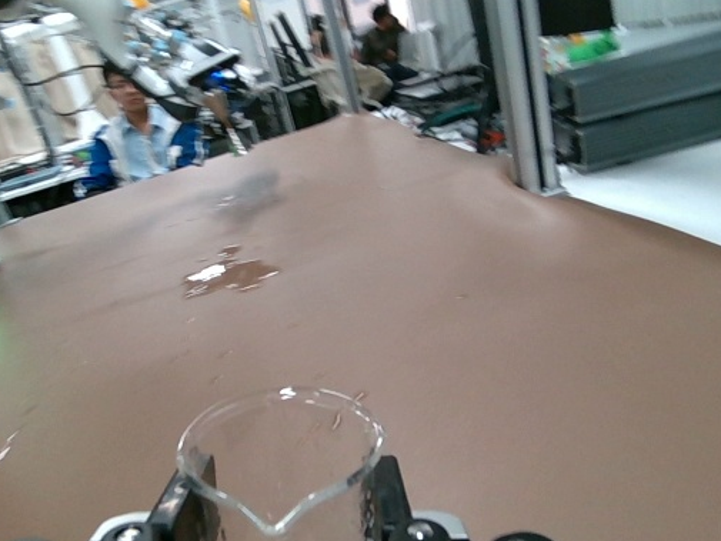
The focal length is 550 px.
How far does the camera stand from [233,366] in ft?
1.625

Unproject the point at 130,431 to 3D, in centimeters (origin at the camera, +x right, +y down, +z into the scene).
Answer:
(-18.8, 13.2, 43.7)

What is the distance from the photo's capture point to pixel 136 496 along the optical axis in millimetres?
364

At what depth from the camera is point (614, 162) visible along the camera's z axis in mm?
754

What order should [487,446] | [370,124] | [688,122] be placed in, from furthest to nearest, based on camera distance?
[370,124] → [688,122] → [487,446]

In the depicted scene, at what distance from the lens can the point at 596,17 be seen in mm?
957

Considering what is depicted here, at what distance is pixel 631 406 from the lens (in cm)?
33.5

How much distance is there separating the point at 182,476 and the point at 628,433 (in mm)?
269

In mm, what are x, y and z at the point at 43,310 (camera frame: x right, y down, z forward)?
(-469, 59, 785)

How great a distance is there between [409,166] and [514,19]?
41.3cm

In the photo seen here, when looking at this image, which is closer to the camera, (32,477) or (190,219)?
(32,477)

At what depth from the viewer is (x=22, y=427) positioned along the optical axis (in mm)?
484

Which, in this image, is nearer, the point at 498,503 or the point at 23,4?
the point at 498,503

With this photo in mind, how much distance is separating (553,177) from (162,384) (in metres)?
0.500

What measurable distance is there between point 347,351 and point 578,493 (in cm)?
22.5

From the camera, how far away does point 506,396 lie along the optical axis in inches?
14.61

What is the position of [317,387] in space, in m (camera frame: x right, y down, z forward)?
(-0.033, 0.090, 0.422)

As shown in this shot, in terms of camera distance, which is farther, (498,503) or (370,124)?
(370,124)

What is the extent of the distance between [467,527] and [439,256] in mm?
352

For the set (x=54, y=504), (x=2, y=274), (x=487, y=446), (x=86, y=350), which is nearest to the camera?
(x=487, y=446)

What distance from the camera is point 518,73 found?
0.628 meters

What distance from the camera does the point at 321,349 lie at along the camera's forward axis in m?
0.487

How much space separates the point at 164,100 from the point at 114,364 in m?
0.528
